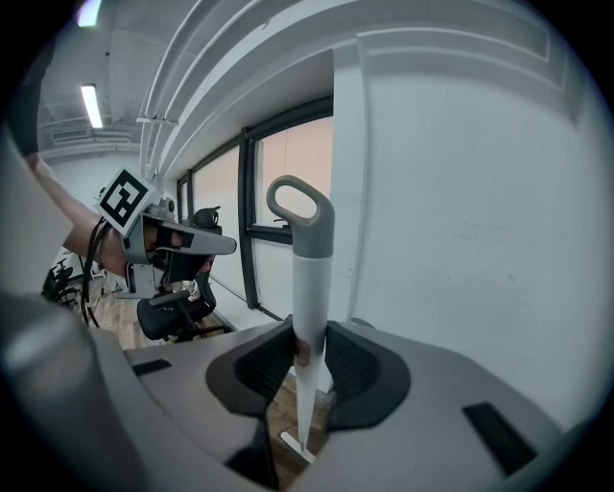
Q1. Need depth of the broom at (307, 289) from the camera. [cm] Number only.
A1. 8.3

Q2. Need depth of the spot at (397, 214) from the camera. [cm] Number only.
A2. 40.1

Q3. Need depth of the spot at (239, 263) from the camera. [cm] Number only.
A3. 144.4

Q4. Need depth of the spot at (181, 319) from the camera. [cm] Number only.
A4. 65.7

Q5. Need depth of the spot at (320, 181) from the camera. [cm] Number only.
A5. 83.4

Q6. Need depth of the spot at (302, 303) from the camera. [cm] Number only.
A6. 8.6

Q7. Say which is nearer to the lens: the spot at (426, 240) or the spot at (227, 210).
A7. spot at (426, 240)

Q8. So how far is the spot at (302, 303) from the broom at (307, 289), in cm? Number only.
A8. 1.0

